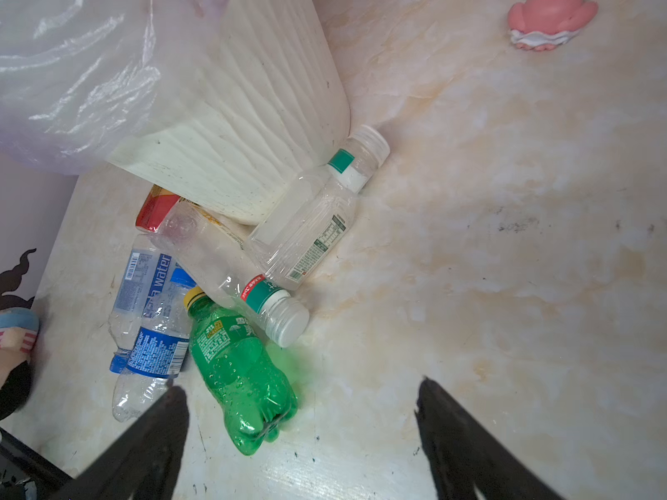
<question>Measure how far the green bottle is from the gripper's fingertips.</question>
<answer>approx. 0.162 m</answer>
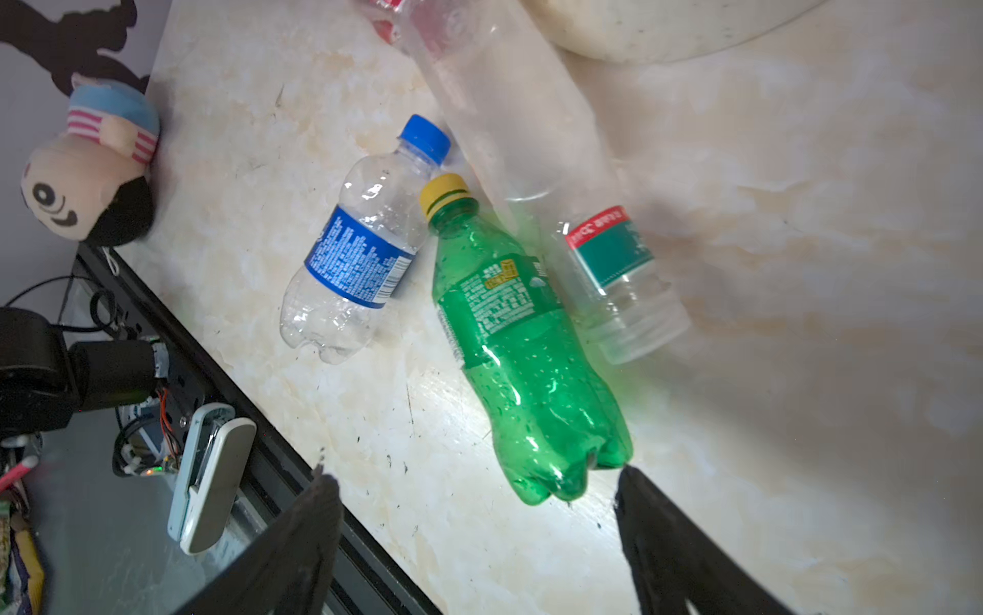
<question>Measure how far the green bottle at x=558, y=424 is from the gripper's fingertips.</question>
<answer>approx. 0.063 m</answer>
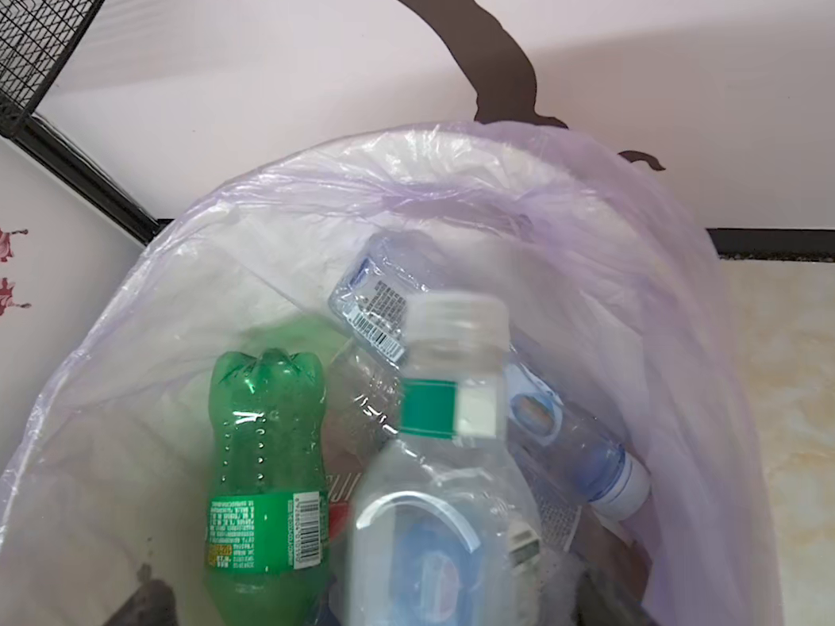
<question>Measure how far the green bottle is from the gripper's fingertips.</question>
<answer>approx. 0.182 m</answer>
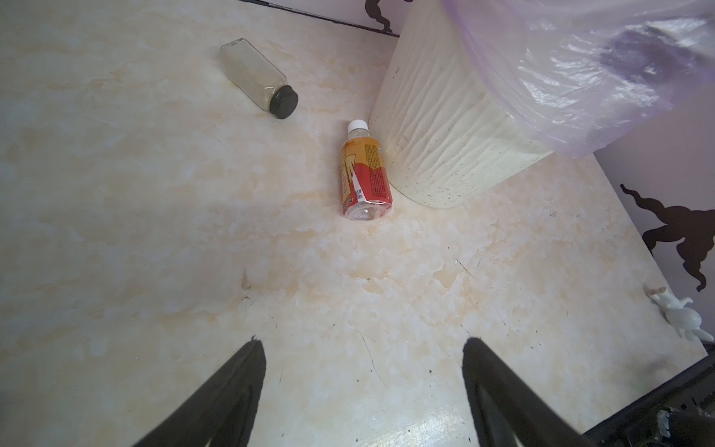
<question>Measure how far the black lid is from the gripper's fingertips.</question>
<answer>approx. 0.328 m</answer>
